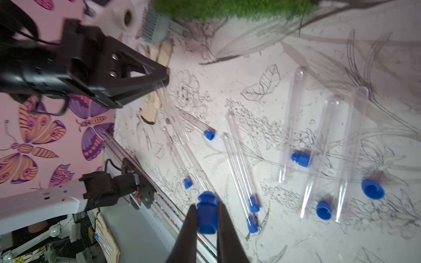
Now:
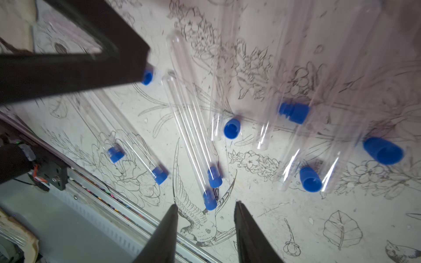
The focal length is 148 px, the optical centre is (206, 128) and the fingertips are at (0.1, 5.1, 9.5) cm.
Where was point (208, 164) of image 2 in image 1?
[249, 194]
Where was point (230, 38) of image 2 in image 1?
[258, 116]
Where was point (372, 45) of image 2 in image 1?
[344, 120]
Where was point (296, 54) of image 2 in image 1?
[298, 124]
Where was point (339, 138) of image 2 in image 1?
[341, 179]
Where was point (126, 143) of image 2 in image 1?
[194, 176]
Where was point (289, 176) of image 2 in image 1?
[309, 209]
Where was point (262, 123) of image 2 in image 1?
[283, 166]
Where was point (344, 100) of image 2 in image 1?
[337, 152]
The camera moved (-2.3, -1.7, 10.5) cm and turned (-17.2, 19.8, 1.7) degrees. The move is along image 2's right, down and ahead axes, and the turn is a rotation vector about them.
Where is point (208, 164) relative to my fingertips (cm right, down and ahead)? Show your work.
Same point in image 1: (249, 194)
Lens distortion: small, but non-square pixels can throw off triangulation
Estimated depth ≈ 18.2 cm
Right of the camera ≈ 0.2 cm
Down from the camera ≈ 4.1 cm
From the fingertips = (right, down, depth) - fingertips = (0.2, 4.1, 18.2) - (0.1, 5.1, 9.5) = (0.1, -1.0, 8.7) cm
Would the fingertips close on that exact spot? no
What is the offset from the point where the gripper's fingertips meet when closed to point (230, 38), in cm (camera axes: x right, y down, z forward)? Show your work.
Same point in image 1: (258, 116)
Lens distortion: small, but non-square pixels can throw off triangulation
Estimated depth ≈ 13.4 cm
Right of the camera ≈ 2.1 cm
Down from the camera ≈ -7.6 cm
From the fingertips = (right, down, depth) - fingertips = (2.1, -7.6, 13.4) - (0.1, 5.1, 9.5) = (2.0, -12.7, 3.9) cm
Would the fingertips close on that exact spot? no
